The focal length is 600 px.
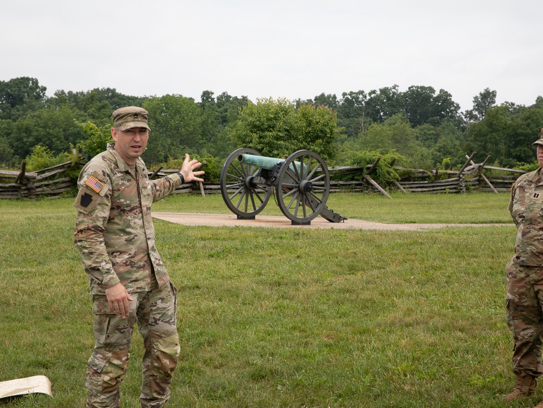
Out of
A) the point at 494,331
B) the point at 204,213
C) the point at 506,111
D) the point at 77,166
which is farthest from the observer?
the point at 506,111

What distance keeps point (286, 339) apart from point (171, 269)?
10.7 feet

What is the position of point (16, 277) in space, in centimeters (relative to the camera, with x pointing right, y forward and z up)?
(-346, 811, -99)

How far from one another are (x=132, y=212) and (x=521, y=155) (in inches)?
2100

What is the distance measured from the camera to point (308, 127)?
40.7 metres

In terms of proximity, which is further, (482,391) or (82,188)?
(482,391)

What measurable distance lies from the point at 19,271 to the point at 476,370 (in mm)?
6404

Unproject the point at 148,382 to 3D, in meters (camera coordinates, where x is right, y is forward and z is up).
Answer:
(-0.75, 3.61, -1.08)

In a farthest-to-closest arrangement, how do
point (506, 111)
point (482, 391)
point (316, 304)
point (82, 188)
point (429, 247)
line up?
1. point (506, 111)
2. point (429, 247)
3. point (316, 304)
4. point (482, 391)
5. point (82, 188)

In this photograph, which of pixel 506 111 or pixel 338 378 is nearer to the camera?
pixel 338 378

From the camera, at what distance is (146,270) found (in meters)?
3.52

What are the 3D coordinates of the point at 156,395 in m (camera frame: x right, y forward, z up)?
(-0.70, 3.62, -1.16)

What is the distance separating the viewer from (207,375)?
4.72 m

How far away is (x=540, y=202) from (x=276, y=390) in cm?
230

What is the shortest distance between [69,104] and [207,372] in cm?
7847

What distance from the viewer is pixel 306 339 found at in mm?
5502

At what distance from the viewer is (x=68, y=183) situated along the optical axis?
73.5 ft

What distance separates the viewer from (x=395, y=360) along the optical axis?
490 cm

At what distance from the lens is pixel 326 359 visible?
4989mm

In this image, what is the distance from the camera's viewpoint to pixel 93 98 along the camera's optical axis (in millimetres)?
75778

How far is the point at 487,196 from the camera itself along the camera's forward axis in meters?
27.1

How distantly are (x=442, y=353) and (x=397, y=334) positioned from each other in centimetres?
57

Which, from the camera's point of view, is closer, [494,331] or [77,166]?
[494,331]
